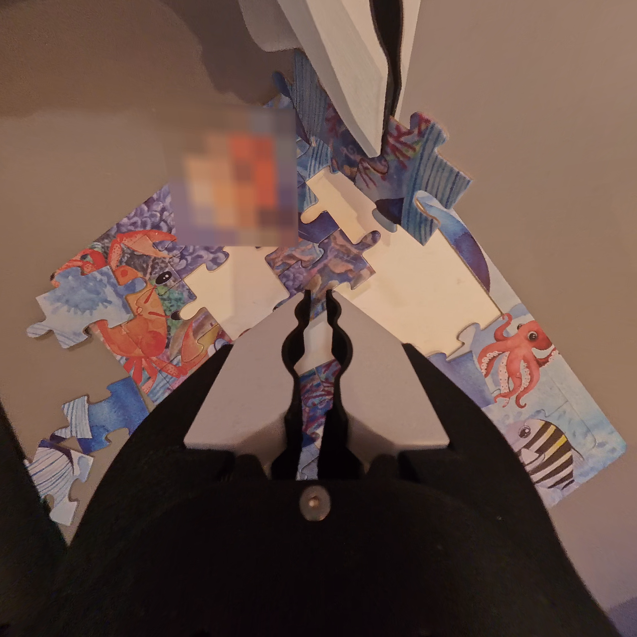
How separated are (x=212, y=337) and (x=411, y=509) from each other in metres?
0.142

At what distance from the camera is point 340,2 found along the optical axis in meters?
0.073

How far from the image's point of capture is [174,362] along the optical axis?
0.163 metres

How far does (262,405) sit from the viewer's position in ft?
0.237

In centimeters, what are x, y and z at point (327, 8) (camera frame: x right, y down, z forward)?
(0.2, -8.5, 7.4)

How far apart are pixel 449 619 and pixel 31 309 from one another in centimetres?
23.2

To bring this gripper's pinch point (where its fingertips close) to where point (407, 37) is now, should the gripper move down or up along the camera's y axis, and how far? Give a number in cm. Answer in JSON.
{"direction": "up", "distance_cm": 7.7}

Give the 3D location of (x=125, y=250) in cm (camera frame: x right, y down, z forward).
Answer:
(-11.5, -4.0, 16.0)

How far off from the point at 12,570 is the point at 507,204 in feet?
1.161

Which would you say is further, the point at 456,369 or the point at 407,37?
the point at 456,369

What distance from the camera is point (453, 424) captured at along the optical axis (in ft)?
0.222

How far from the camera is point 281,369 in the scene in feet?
0.272

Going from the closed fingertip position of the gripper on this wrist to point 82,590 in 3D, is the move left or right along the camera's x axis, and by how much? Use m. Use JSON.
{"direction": "left", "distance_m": 0.036}

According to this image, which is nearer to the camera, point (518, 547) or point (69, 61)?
point (518, 547)

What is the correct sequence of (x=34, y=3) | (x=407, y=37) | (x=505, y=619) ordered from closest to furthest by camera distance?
1. (x=505, y=619)
2. (x=407, y=37)
3. (x=34, y=3)

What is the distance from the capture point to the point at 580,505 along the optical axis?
17.0 cm

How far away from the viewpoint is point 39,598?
0.504 feet

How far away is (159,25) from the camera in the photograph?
0.153 m

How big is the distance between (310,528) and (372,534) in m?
0.011

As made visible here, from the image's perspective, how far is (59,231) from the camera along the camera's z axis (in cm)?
15.9

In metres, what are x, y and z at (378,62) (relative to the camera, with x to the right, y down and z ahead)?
(0.019, -0.080, 0.084)

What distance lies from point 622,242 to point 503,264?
73 millimetres

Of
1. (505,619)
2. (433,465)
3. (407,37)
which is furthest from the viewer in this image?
(407,37)

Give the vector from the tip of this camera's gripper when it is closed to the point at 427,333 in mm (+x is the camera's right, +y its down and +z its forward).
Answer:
(67, 24, 11)

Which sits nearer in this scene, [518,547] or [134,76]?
[518,547]

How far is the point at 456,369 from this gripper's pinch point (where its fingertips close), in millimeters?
97
